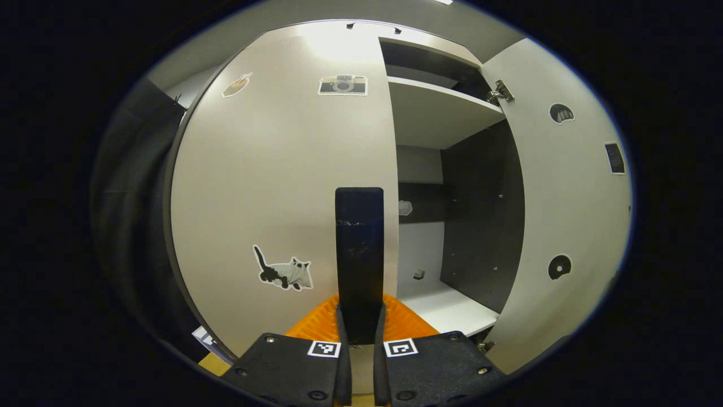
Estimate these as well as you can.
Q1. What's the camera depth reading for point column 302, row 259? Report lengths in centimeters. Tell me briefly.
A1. The camera is 14.9 cm from point column 302, row 259.

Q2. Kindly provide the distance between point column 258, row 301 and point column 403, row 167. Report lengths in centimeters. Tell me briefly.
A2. It comes to 47.3 cm.

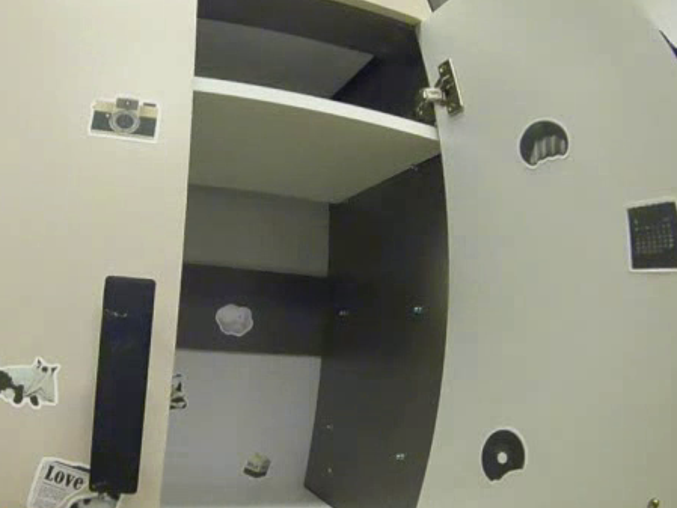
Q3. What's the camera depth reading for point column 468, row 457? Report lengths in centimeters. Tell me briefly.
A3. The camera is 35.5 cm from point column 468, row 457.

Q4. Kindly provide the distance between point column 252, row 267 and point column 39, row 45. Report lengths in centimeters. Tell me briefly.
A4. It comes to 42.9 cm.

